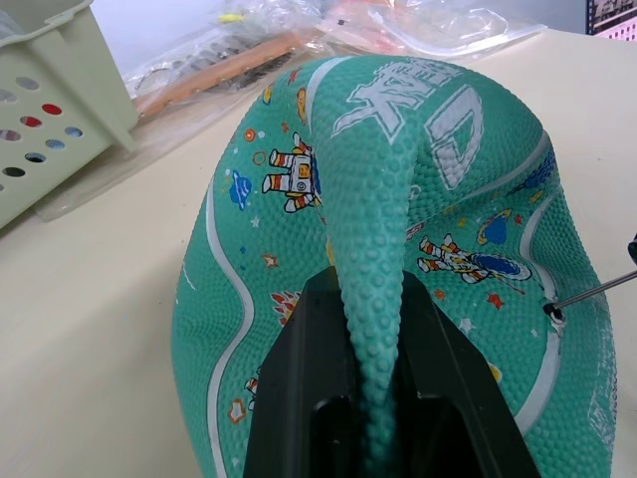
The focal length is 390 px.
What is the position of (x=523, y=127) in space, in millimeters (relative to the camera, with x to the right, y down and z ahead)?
(57, -30, 110)

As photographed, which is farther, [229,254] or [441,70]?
[229,254]

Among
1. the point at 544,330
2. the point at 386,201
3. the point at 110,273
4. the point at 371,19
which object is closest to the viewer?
the point at 386,201

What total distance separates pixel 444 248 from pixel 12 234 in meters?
0.326

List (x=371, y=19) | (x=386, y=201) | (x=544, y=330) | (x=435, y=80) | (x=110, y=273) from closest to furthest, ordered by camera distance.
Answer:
1. (x=386, y=201)
2. (x=435, y=80)
3. (x=544, y=330)
4. (x=110, y=273)
5. (x=371, y=19)

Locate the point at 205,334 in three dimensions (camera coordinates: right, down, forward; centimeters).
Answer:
(-4.1, 3.5, 14.0)

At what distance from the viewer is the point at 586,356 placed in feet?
0.370

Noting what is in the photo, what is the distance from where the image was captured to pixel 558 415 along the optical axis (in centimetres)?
10.0

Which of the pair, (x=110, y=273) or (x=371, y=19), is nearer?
(x=110, y=273)

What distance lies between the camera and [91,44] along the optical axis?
0.986 ft

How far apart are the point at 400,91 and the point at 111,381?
8.23 inches

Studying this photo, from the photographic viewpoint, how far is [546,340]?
115 mm

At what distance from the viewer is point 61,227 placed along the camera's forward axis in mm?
303

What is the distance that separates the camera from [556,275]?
0.140m

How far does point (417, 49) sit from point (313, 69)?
39.6cm

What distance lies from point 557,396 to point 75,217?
337 millimetres

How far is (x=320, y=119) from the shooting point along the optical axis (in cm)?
7.9

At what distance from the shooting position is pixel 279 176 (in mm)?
121

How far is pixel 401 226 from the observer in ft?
0.216

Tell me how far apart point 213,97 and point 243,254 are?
34.6cm

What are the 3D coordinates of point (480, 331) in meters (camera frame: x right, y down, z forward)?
(0.046, 0.028, 0.114)

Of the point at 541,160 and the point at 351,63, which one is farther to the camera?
the point at 541,160

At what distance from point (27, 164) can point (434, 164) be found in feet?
1.021
